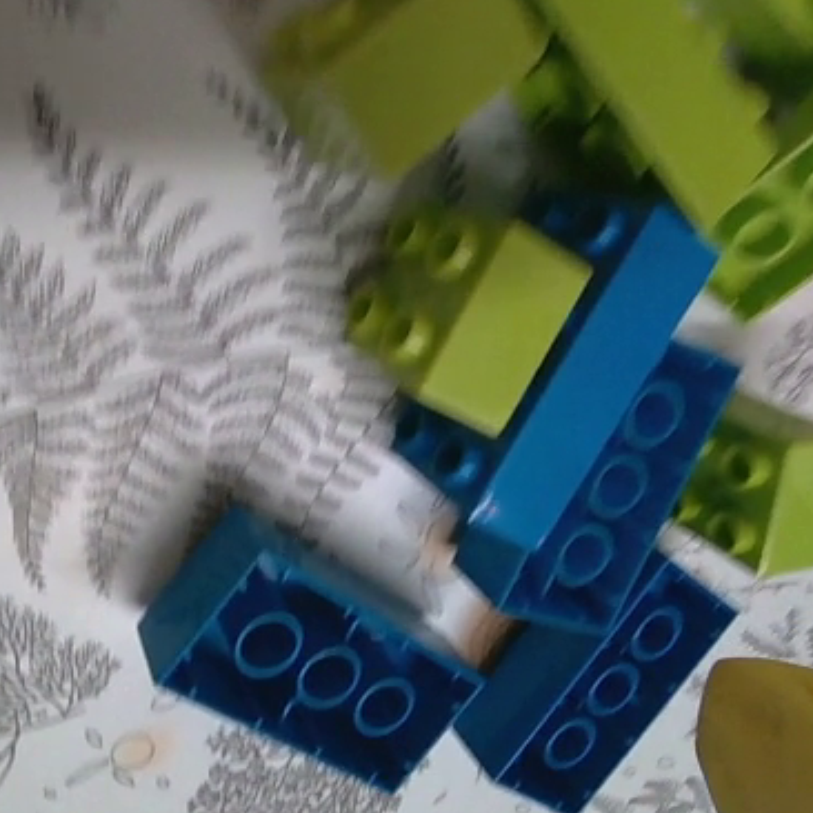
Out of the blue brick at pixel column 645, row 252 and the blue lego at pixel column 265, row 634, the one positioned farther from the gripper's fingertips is the blue brick.
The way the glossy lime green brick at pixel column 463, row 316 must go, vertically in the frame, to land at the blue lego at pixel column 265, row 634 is down.
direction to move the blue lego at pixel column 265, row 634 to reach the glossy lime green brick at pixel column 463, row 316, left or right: right
